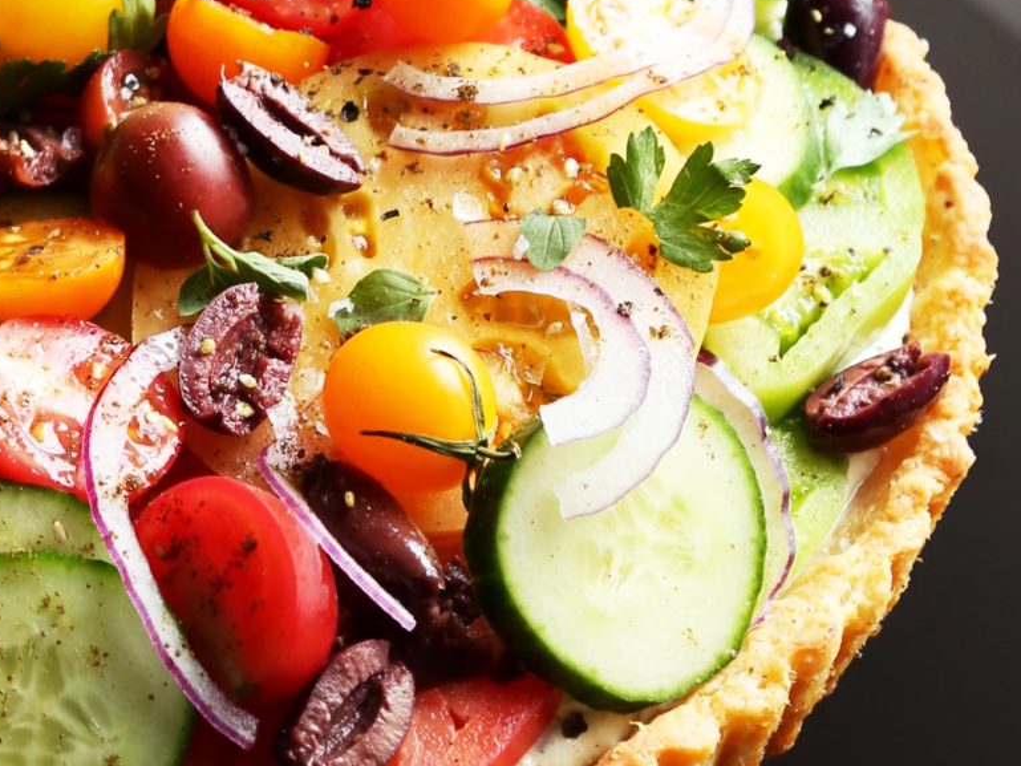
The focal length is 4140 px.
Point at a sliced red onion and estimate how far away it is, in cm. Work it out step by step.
Position in the image: (130, 546)
Endpoints: (110, 380), (239, 750)
Span in pixels = √((239 − 110)² + (750 − 380)²) = 392 px
Physical span ≈ 5.3 cm
Depth = focal length × physical span / span in pixels = 4140 × 5.3 / 392 = 56.0 cm
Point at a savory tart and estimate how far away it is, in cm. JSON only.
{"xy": [124, 312], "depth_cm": 59.7}
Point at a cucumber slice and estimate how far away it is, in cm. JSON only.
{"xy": [56, 720], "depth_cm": 55.9}
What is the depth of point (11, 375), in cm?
57.9
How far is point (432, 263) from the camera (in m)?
0.597
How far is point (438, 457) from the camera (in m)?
0.572
